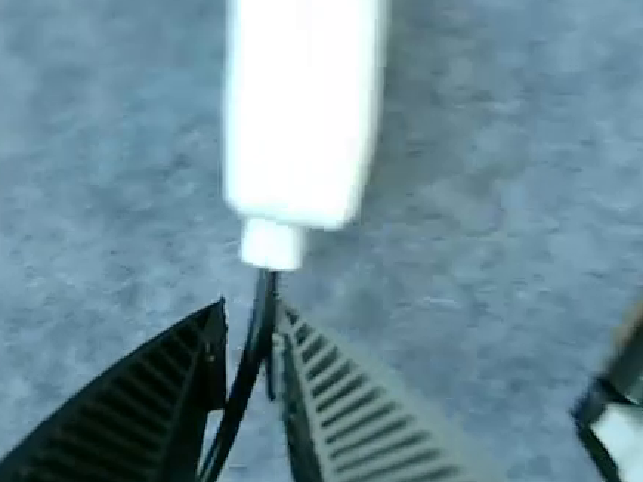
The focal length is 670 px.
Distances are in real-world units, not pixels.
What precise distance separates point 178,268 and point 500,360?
98 millimetres

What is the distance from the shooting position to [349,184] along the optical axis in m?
0.121

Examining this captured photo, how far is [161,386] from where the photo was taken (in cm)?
10.7

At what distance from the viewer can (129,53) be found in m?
0.156

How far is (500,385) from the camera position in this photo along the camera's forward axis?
0.206 metres

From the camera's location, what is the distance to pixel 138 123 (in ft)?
0.533

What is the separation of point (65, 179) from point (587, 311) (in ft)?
0.490

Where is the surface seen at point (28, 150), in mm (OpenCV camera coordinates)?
(-72, -23, 160)

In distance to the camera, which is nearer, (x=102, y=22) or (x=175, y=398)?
(x=175, y=398)

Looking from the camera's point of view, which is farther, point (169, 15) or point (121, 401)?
point (169, 15)

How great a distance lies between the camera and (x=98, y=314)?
0.593 feet

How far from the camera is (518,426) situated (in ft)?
0.703

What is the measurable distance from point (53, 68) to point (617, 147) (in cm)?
14.2

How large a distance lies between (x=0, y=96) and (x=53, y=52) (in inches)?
0.67

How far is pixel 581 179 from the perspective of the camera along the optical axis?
0.181 metres

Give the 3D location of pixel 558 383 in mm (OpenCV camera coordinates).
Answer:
(71, 43, 209)

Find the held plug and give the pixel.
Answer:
(305, 55)
